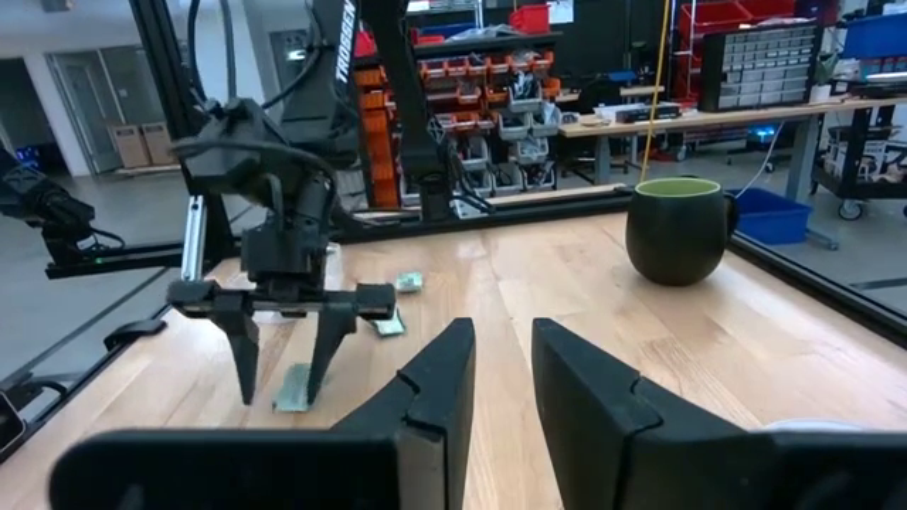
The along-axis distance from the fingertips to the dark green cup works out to 35.3 centimeters.
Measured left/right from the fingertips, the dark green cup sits 21.8 centimeters right.
